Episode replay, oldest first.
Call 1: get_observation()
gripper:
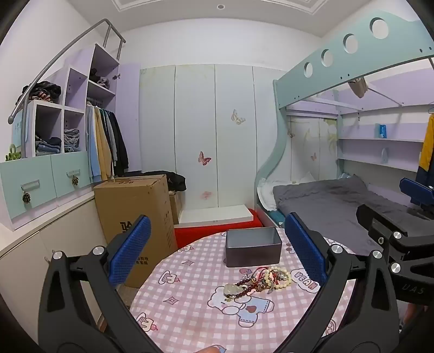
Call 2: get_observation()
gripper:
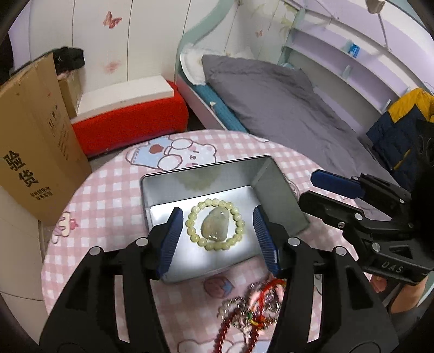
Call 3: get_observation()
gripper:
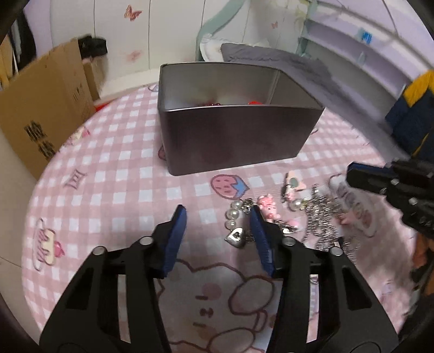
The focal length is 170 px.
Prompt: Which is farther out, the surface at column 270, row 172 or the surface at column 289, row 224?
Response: The surface at column 270, row 172

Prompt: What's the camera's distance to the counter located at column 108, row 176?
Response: 5.2 inches

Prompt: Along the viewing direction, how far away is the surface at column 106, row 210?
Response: 4.5 inches

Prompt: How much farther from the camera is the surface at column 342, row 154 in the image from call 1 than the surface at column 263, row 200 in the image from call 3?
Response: 58.9 inches

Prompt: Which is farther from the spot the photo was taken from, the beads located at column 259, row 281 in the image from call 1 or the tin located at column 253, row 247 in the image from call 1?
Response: The tin

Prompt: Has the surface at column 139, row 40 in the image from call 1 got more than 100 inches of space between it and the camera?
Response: No

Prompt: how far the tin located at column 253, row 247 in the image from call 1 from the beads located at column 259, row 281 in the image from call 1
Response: 3.4 inches

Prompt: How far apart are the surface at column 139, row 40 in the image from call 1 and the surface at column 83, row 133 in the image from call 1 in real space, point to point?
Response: 50.8 inches

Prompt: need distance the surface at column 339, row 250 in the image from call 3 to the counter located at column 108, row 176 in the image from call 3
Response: 7.1 inches

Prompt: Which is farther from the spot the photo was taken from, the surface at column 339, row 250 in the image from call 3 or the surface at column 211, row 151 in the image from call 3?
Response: The surface at column 211, row 151 in the image from call 3

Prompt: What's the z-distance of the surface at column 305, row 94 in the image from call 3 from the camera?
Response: 5.7 inches

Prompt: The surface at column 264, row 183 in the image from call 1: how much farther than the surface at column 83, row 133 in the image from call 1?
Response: 28.7 inches

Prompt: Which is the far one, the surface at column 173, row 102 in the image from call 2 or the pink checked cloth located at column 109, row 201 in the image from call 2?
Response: The surface at column 173, row 102 in the image from call 2

